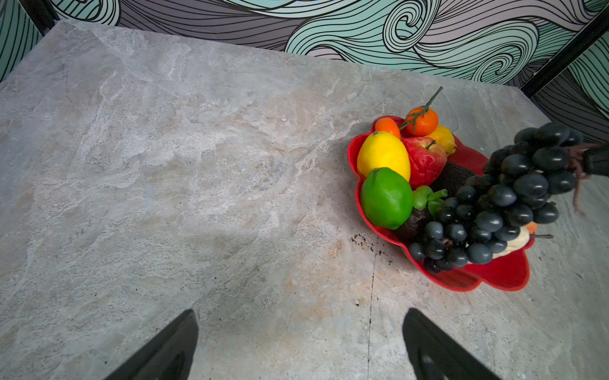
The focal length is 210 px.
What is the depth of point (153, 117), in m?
0.314
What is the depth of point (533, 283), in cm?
29.4
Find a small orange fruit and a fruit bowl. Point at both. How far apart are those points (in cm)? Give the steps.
Small orange fruit: at (385, 124), depth ≈ 29.9 cm
Fruit bowl: at (506, 273), depth ≈ 24.2 cm
Difference in the image plane ≈ 21.0 cm
Depth difference = 29.9 − 24.2 = 5.7 cm
Distance = √(difference in the image plane² + depth difference²) = √(21.0² + 5.7²) = 21.8 cm
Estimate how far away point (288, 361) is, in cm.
19.8
